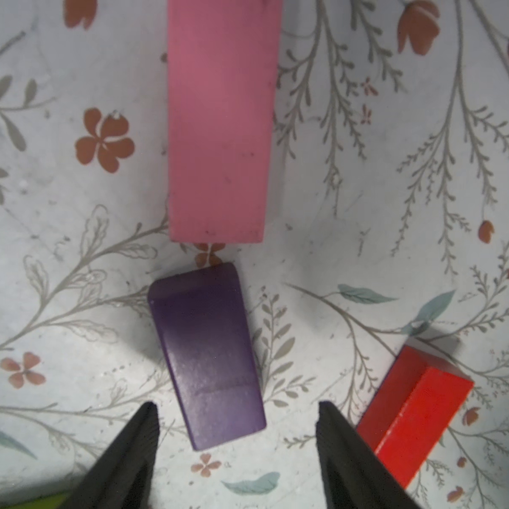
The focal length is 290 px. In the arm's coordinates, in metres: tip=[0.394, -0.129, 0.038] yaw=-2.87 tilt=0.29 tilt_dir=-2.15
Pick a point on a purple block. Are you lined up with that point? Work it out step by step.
Purple block: at (207, 352)
Spot straight below the gripper: (232, 403)
Gap right in the image ≈ -0.008 m
Gap up in the image ≈ 0.021 m
Image right, in the arm's axes = (cos(yaw), sin(yaw)) = (cos(-2.87), sin(-2.87)) = (-0.963, -0.268)
Image up, in the arm's axes = (-sin(yaw), cos(yaw)) = (0.268, -0.963)
Move = gap right · image right + gap up · image up = -0.008 · (-0.963, -0.268) + 0.021 · (0.268, -0.963) = (0.013, -0.018) m
New position = tip + move = (0.394, -0.129) + (0.013, -0.018) = (0.407, -0.147) m
Distance to move = √(0.013² + (-0.018)²) = 0.022 m
Lined up (within 0.02 m)? 0.022 ≥ 0.02, so no
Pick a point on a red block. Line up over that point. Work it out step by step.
Red block: at (414, 410)
Spot straight below the gripper: (232, 403)
Gap right in the image ≈ 0.078 m
Gap up in the image ≈ -0.018 m
Image right, in the arm's axes = (cos(yaw), sin(yaw)) = (cos(-2.87), sin(-2.87)) = (-0.963, -0.268)
Image up, in the arm's axes = (-sin(yaw), cos(yaw)) = (0.268, -0.963)
Move = gap right · image right + gap up · image up = 0.078 · (-0.963, -0.268) + (-0.018) · (0.268, -0.963) = (-0.080, -0.004) m
New position = tip + move = (0.394, -0.129) + (-0.080, -0.004) = (0.314, -0.133) m
Distance to move = √((-0.080)² + (-0.004)²) = 0.080 m
Lined up to begin with (within 0.02 m)? 0.080 ≥ 0.02, so no
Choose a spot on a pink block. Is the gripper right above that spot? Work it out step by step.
Pink block: at (220, 123)
Spot straight below the gripper: (232, 403)
Gap right in the image ≈ -0.002 m
Gap up in the image ≈ 0.086 m
Image right, in the arm's axes = (cos(yaw), sin(yaw)) = (cos(-2.87), sin(-2.87)) = (-0.963, -0.268)
Image up, in the arm's axes = (-sin(yaw), cos(yaw)) = (0.268, -0.963)
Move = gap right · image right + gap up · image up = -0.002 · (-0.963, -0.268) + 0.086 · (0.268, -0.963) = (0.025, -0.082) m
New position = tip + move = (0.394, -0.129) + (0.025, -0.082) = (0.419, -0.211) m
Distance to move = √(0.025² + (-0.082)²) = 0.086 m
Lined up (within 0.02 m)? 0.086 ≥ 0.02, so no
